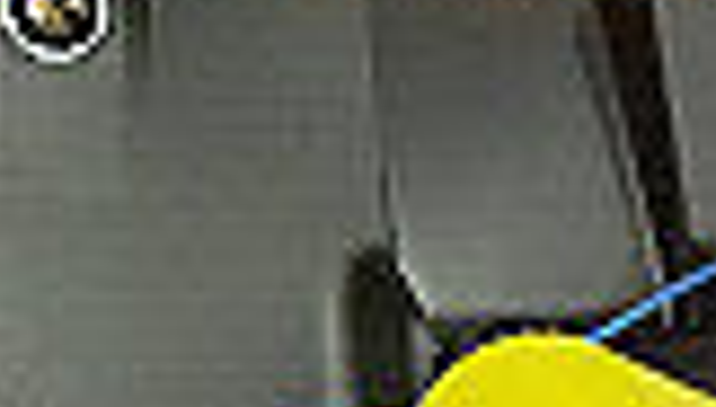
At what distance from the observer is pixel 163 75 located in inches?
17.32

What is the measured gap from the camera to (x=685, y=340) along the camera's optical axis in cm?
44.7

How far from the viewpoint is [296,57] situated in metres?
0.462

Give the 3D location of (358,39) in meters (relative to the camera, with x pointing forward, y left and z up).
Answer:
(0.475, 0.001, 0.093)

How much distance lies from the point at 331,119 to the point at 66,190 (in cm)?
14.9

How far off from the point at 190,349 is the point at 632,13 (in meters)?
0.363

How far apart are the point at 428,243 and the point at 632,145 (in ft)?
0.514

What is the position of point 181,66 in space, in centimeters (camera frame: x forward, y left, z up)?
(44.4, 9.7, 7.5)

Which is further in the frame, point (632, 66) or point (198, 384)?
point (632, 66)

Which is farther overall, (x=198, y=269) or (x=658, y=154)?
(x=658, y=154)

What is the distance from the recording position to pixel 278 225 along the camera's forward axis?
433 millimetres

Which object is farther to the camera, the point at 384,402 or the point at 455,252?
the point at 455,252

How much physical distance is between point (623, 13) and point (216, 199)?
0.305 meters

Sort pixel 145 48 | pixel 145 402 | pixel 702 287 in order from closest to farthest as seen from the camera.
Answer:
pixel 145 402 < pixel 145 48 < pixel 702 287

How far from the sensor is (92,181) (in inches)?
16.44

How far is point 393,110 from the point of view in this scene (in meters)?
0.504

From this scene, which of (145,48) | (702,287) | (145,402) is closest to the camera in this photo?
(145,402)

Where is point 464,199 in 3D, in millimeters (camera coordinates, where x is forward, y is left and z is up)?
(498, -64, 2)

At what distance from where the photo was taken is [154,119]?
433 millimetres

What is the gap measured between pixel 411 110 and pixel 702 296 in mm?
218

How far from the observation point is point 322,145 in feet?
1.484

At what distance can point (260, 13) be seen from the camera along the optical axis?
18.21 inches

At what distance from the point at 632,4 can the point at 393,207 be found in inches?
8.62
